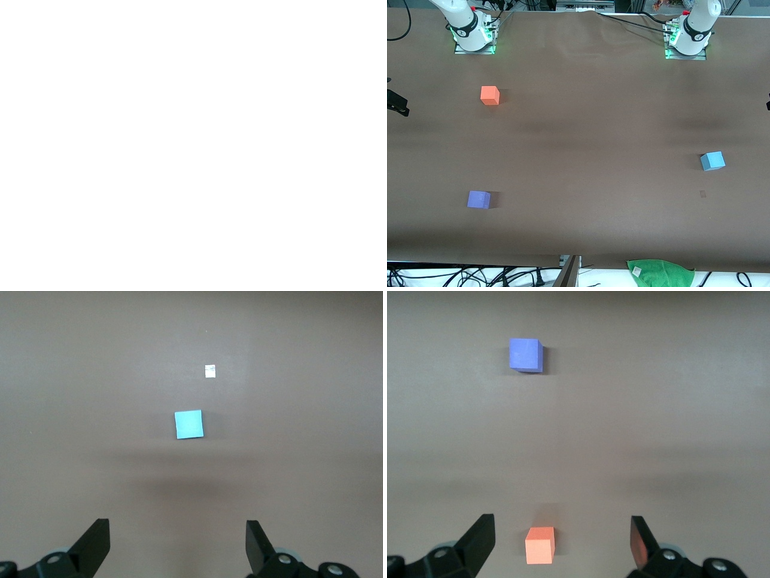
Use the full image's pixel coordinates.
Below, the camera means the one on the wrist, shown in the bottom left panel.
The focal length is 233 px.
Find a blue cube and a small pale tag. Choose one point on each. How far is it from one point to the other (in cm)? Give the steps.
Blue cube: pixel (189, 423), depth ≈ 55.1 cm
Small pale tag: pixel (209, 371), depth ≈ 55.5 cm
Offset in the image plane ≈ 13.4 cm
Depth offset = 55.5 - 55.1 = 0.4 cm
Distance = sqrt(offset in the image plane^2 + depth offset^2) = sqrt(13.4^2 + 0.4^2) = 13.4 cm
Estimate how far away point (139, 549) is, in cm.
63.6
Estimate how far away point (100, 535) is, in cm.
13.7
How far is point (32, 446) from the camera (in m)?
0.588
